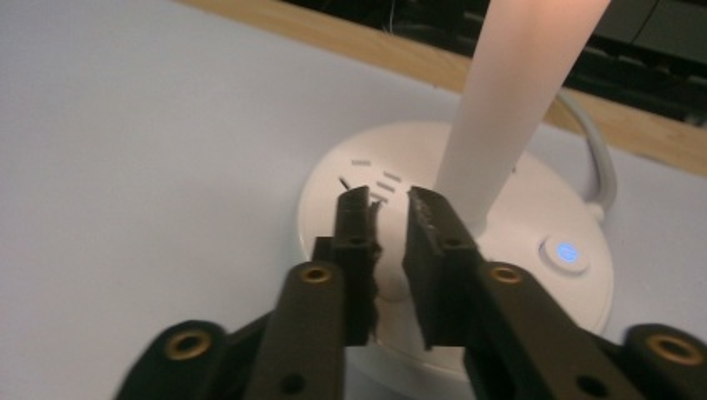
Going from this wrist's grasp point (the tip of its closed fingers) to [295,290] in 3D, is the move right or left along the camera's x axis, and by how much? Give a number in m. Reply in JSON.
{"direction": "left", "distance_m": 0.019}

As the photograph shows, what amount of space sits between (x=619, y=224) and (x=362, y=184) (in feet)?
0.45

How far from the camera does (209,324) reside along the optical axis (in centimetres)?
6.0

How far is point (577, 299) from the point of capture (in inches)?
4.57

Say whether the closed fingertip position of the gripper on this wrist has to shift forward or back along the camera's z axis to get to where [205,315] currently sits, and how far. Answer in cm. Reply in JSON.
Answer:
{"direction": "forward", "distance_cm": 2.0}

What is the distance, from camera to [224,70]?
241mm

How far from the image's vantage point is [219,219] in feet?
0.53

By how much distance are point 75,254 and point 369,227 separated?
0.13 meters

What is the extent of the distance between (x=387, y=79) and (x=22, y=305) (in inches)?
8.80

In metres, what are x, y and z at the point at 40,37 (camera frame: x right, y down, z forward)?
(-0.215, -0.112, 0.249)

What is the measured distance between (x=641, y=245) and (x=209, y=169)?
0.21 metres

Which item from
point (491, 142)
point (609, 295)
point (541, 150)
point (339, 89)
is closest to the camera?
point (491, 142)

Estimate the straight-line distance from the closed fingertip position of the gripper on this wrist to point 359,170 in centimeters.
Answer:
3.9

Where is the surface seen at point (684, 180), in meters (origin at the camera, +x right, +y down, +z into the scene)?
(0.189, -0.011, 0.205)

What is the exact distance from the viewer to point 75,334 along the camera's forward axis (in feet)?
0.41

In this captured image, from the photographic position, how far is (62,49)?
0.793 ft

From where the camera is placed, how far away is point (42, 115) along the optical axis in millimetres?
197

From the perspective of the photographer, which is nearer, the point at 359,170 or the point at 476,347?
the point at 476,347

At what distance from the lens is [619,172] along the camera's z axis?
206 mm

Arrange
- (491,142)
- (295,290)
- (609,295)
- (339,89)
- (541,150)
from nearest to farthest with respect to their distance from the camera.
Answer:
(295,290), (491,142), (609,295), (541,150), (339,89)

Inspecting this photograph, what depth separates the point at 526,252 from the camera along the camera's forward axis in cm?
12.6

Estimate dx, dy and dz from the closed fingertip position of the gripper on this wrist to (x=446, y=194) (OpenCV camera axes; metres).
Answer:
(0.018, -0.008, -0.006)

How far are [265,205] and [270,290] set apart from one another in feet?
0.14

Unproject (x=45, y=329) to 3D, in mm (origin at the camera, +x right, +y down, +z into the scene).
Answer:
(-106, 45, 125)

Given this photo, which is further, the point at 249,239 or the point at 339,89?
the point at 339,89

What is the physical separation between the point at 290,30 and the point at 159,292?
268 millimetres

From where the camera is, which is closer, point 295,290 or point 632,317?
point 295,290
